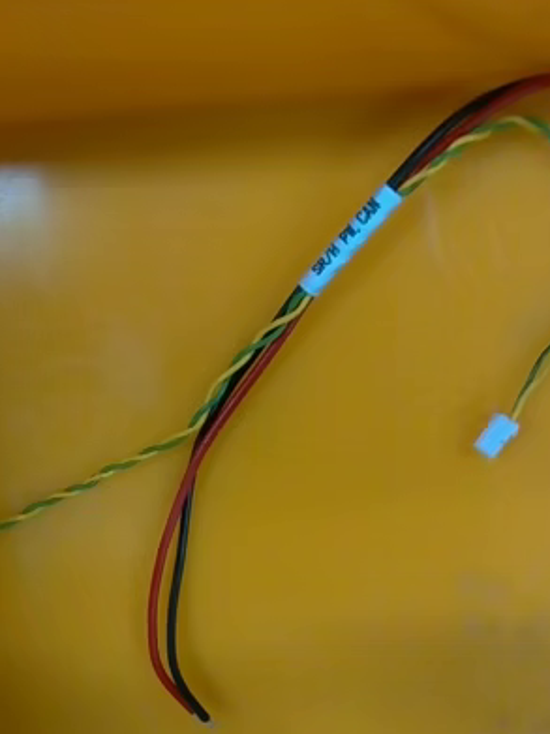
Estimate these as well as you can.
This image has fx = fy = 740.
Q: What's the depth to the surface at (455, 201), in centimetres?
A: Approximately 14.0 centimetres.
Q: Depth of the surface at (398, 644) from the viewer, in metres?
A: Depth: 0.155 metres.
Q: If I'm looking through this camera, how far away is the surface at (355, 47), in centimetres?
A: Its depth is about 11.5 centimetres.
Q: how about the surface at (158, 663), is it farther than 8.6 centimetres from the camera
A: yes
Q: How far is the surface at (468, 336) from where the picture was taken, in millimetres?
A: It's roughly 143 millimetres from the lens.
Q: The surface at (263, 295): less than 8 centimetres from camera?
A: no
